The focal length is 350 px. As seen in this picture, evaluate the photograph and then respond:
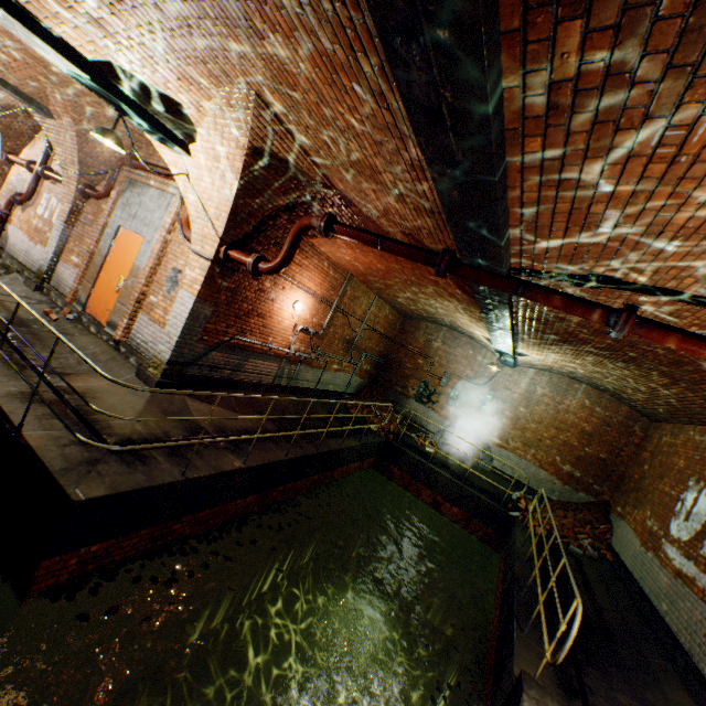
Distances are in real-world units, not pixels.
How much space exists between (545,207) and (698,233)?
1.12 m

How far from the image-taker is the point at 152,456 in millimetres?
5172

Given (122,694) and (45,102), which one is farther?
(45,102)

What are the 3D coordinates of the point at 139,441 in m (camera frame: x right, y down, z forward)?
(-3.13, 1.30, 5.17)

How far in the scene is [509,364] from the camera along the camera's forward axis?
1265 cm

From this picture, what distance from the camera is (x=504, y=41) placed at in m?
1.67

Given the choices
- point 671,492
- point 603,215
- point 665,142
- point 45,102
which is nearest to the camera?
point 665,142

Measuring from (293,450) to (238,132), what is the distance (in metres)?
5.94

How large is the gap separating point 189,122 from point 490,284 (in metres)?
4.66

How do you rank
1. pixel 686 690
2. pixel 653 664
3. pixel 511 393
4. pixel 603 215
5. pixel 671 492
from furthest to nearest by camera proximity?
pixel 511 393 > pixel 671 492 > pixel 653 664 > pixel 686 690 > pixel 603 215

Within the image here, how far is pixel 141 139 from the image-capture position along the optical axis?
25.5 ft

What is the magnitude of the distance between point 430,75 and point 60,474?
5.17m

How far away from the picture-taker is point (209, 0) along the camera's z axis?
2.79 meters

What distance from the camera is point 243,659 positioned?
789 cm

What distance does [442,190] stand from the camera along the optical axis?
2.96 m

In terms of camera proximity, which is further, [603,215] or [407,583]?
[407,583]

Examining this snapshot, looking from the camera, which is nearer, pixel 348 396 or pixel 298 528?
pixel 298 528

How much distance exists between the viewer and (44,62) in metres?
5.98

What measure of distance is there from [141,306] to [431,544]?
1088cm

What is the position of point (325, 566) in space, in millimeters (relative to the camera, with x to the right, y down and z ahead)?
(-907, 7166, 11852)

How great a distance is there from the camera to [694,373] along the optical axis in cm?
591

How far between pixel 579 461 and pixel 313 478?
30.5 ft

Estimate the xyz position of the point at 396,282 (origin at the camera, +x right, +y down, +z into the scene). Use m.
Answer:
(1.26, -2.02, 10.17)
